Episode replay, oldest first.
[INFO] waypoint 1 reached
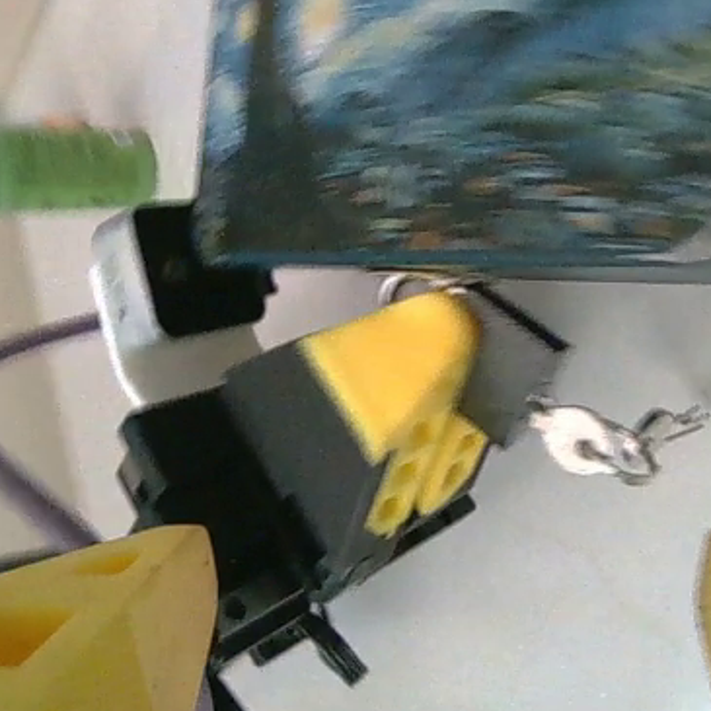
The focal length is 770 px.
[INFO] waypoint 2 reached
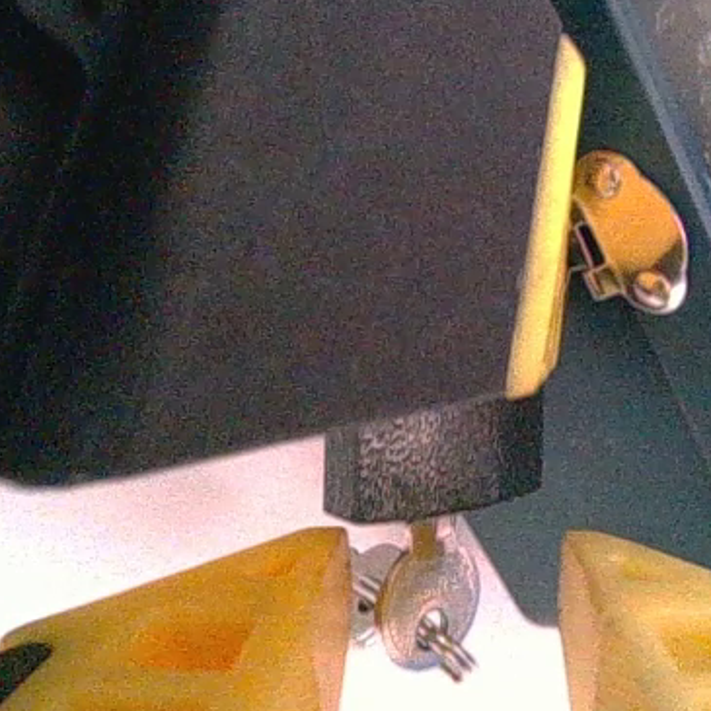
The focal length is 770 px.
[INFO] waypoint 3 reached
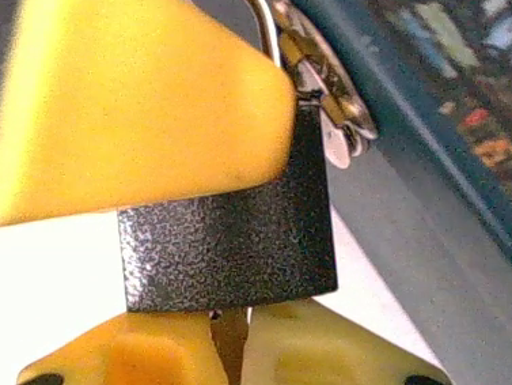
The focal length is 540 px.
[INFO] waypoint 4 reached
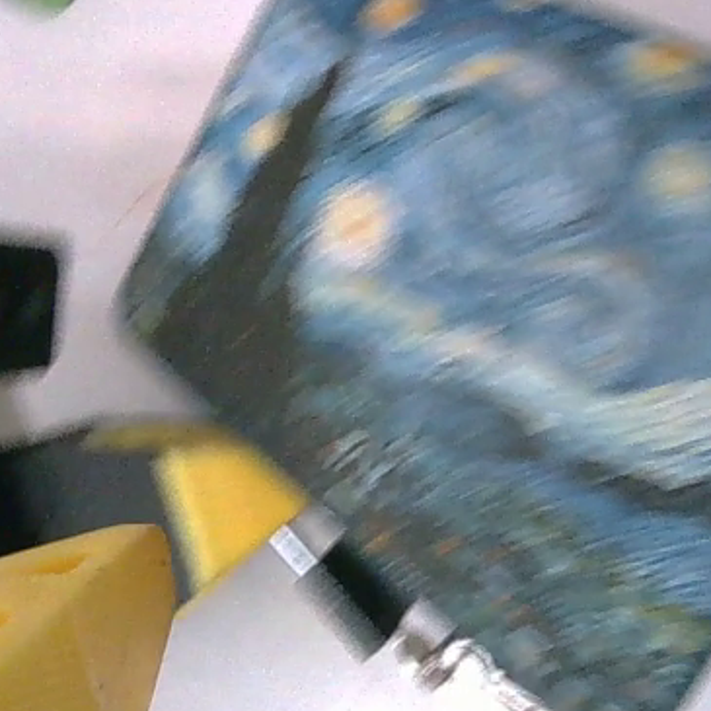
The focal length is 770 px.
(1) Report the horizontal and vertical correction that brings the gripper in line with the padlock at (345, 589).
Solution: 3.0 centimeters left and 9.2 centimeters down should do it.
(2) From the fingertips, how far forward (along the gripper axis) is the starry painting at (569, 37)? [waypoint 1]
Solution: 6.7 centimeters from the fingertips.
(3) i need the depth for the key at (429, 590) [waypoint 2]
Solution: 9.9 centimeters, roughly.
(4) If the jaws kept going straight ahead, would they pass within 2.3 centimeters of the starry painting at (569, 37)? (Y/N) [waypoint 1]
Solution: N
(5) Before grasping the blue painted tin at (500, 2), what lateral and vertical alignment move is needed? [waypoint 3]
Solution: The offset is 2.9 centimeters right and 5.8 centimeters up.
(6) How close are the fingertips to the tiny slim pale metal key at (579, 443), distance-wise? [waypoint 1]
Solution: I estimate 8.9 centimeters.
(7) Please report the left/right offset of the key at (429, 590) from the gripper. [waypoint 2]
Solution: Roughly 0.4 centimeters left for the key at (429, 590).
